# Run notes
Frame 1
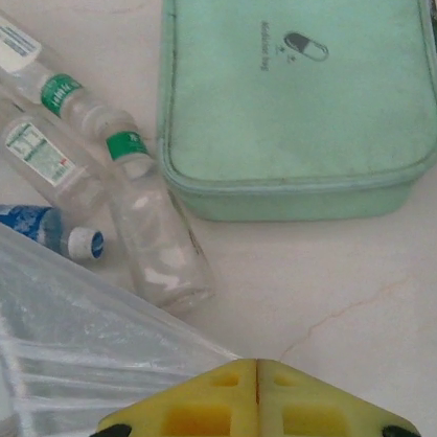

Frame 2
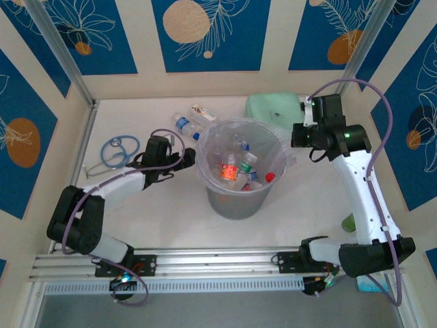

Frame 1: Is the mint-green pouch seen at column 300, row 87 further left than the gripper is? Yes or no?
No.

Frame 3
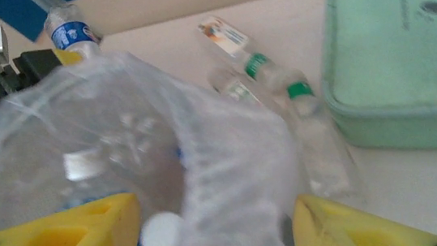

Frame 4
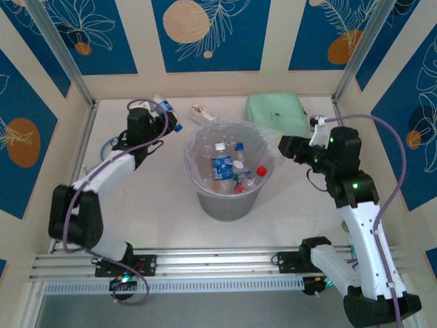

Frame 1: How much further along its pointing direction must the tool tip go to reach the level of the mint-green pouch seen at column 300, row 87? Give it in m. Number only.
0.282

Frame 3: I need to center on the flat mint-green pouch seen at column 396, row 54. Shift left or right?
right

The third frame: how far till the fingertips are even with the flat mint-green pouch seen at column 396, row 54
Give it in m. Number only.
0.258

